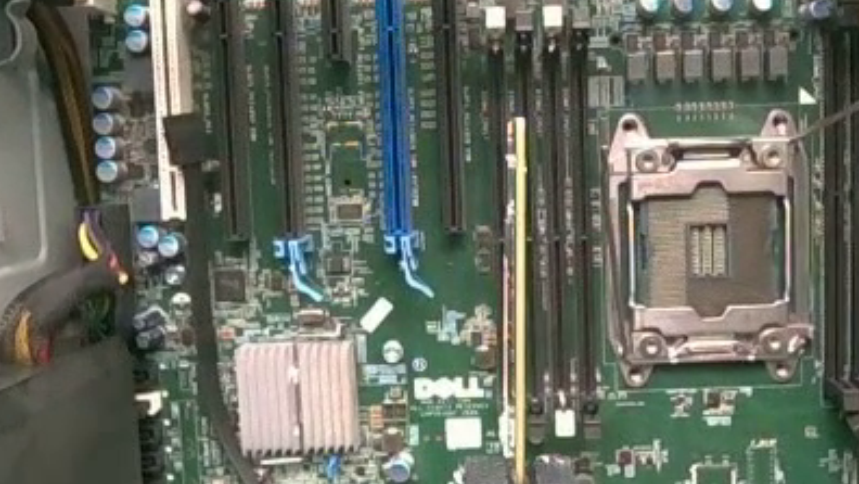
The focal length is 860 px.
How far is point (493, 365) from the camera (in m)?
0.327
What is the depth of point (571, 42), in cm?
31.3
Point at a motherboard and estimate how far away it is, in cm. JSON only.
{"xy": [554, 194], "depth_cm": 32.1}
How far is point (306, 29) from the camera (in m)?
0.320
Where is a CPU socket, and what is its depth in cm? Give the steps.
Position in the image: (708, 211)
Opposite edges: (704, 140), (710, 361)
Span in the image = sqrt((710 - 704)^2 + (361 - 140)^2) = 221 px
Physical span ≈ 8.3 cm
Distance = focal length * physical span / span in the image = 860 * 8.3 / 221 = 32.3 cm
